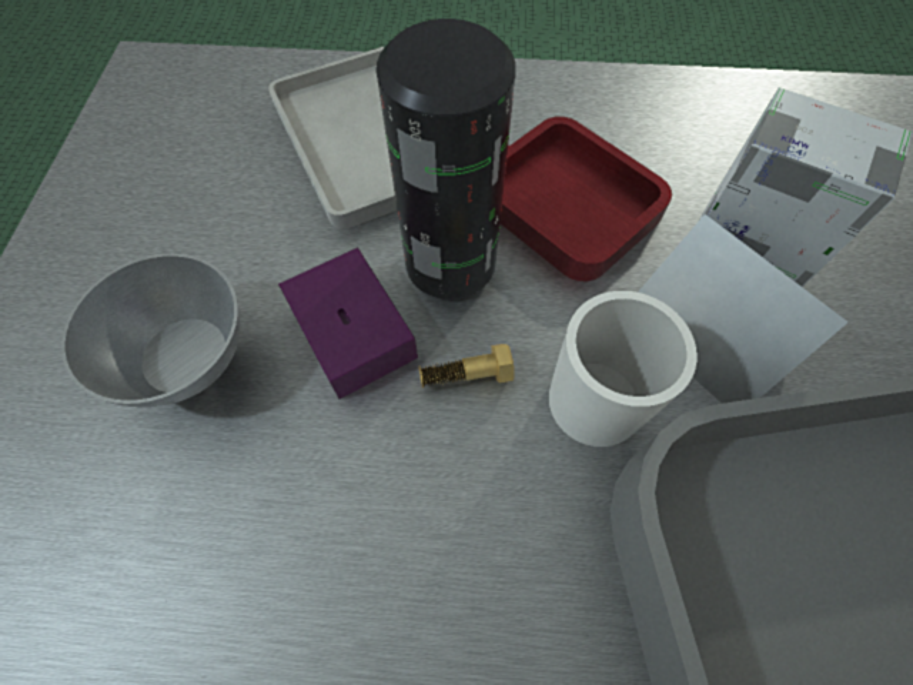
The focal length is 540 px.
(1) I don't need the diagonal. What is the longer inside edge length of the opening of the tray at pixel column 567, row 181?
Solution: 85 mm
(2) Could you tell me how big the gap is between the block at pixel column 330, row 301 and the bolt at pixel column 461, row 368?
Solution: 9 mm
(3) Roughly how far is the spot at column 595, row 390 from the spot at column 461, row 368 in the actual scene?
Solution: 80 mm
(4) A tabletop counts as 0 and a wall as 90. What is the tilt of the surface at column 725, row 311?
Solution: 51 degrees
